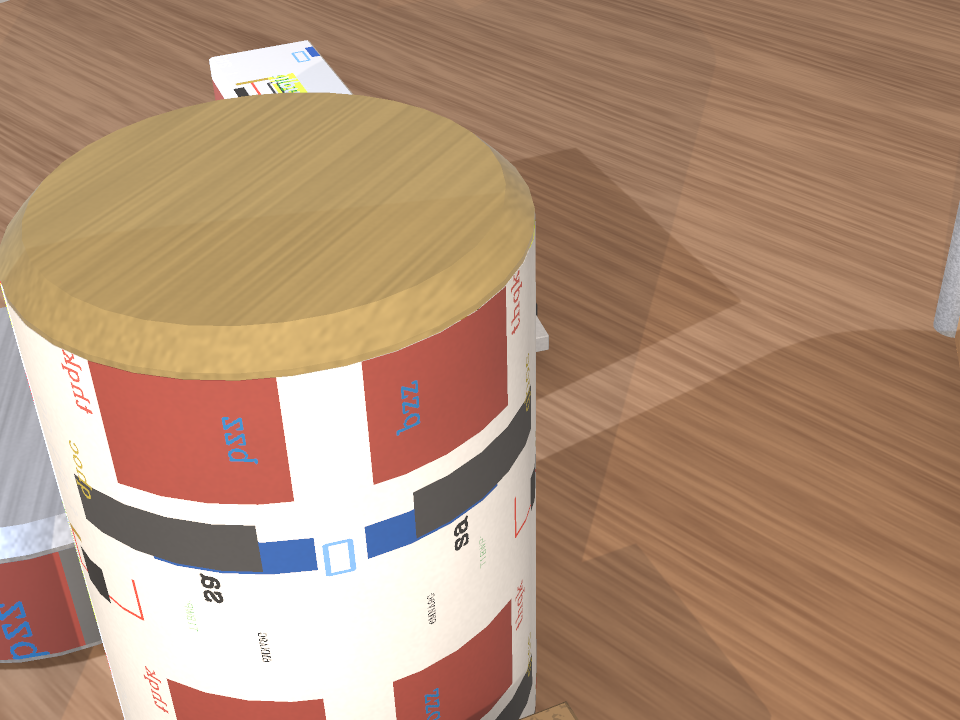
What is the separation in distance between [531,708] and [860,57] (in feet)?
1.100

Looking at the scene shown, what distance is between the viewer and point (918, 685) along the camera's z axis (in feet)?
0.807

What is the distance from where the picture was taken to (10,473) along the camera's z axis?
0.249 meters

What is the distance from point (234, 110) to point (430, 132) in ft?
0.105

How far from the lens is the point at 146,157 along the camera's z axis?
0.190m

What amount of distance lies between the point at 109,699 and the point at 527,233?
0.134 meters

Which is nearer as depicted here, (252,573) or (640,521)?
(252,573)

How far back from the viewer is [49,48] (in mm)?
512

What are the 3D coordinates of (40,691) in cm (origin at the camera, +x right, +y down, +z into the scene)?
(-8.4, 6.4, 25.0)

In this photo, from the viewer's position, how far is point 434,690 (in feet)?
0.640

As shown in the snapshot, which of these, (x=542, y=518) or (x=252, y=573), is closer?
(x=252, y=573)

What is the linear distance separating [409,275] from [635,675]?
4.70 inches

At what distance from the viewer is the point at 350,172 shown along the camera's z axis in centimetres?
18.4

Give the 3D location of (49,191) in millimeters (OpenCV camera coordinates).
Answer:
(-60, -24, 182)

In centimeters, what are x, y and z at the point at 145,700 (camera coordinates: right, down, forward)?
(-5.1, 5.2, 20.0)

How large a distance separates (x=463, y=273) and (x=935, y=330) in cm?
21.4

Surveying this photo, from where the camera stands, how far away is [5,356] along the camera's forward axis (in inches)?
11.05

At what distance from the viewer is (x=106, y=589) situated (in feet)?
0.619

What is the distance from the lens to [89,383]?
0.160 m

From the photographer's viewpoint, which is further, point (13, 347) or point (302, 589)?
point (13, 347)

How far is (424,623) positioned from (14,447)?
110mm
